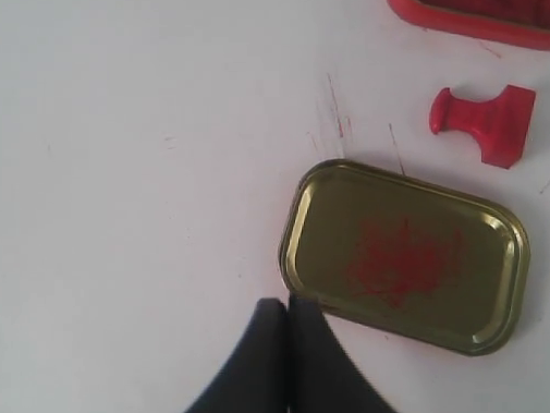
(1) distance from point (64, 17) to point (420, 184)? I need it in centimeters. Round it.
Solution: 23 centimetres
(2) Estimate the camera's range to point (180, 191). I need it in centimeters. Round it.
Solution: 30 centimetres
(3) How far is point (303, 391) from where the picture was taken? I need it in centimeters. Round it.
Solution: 8 centimetres
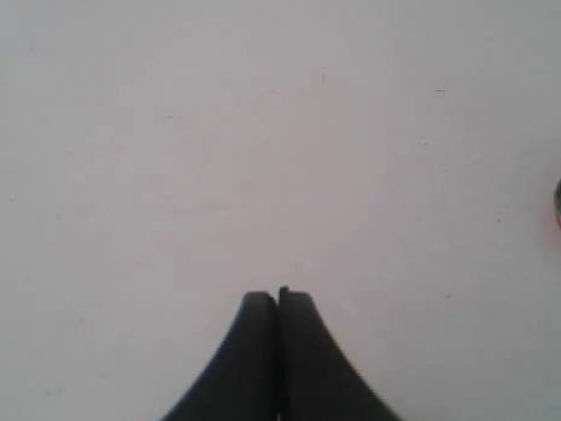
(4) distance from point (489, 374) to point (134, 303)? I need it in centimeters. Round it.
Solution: 13 centimetres
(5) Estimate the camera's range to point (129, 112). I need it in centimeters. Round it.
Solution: 31 centimetres
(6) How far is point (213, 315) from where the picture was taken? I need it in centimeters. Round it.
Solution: 23 centimetres
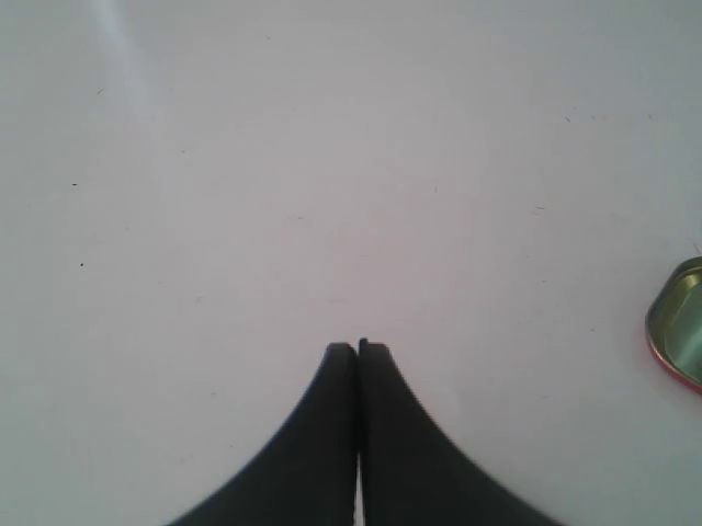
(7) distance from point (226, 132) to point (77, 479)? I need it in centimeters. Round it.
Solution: 24 centimetres
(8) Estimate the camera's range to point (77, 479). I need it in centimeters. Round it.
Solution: 22 centimetres
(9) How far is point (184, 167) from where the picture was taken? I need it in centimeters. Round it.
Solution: 35 centimetres
